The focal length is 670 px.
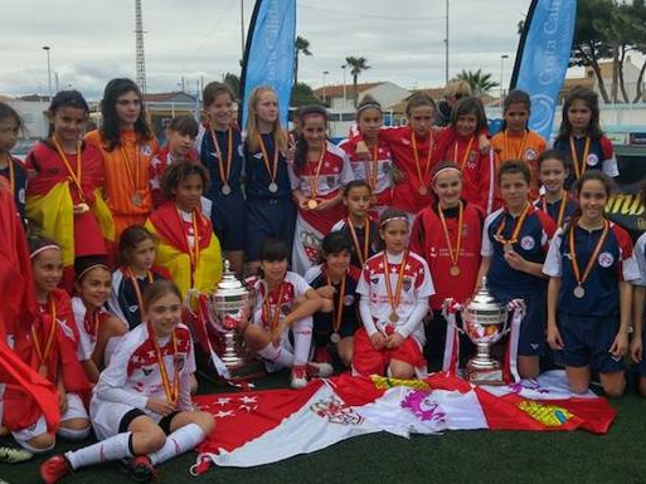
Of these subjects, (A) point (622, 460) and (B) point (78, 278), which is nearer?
(A) point (622, 460)

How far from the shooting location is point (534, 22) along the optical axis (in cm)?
898

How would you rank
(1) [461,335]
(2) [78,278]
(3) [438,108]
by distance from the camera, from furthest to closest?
(3) [438,108]
(1) [461,335]
(2) [78,278]

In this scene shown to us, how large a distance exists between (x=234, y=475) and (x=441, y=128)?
349cm

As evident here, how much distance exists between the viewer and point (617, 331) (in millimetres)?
4176

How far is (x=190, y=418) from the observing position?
3.48 m

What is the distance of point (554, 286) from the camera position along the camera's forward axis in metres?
4.24

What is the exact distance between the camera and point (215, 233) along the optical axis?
17.2 ft

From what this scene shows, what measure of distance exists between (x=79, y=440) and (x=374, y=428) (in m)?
1.57

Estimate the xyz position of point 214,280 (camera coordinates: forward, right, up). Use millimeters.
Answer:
(4656, -750, -270)

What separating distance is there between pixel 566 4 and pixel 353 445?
7532 mm

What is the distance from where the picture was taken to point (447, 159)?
5.30m

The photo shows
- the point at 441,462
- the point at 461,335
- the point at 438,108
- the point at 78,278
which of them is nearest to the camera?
the point at 441,462

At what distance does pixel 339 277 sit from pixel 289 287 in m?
0.36

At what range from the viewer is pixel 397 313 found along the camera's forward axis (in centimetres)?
448

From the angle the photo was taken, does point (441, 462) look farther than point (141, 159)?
No

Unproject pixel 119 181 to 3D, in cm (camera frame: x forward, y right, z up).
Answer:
(448, -137, 40)

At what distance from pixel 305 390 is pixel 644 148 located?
74.6 feet

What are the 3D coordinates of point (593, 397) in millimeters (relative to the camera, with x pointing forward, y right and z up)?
(4047, 1607, -927)

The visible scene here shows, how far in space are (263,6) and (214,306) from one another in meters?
7.71

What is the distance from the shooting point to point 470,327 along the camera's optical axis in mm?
4273

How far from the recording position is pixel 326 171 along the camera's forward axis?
17.0 feet

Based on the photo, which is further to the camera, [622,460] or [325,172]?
[325,172]
